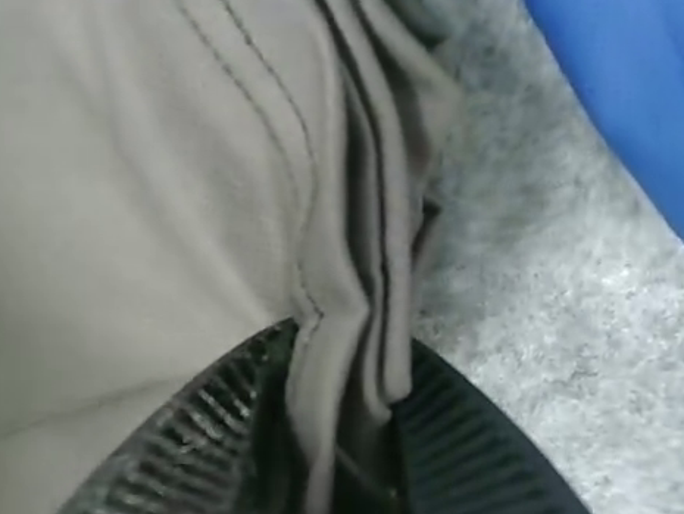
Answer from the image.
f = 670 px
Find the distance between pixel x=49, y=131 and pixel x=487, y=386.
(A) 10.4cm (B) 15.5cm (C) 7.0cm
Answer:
(A) 10.4cm
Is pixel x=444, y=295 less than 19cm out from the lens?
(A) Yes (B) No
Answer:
(A) Yes
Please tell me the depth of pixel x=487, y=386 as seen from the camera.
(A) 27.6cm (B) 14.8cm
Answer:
(B) 14.8cm
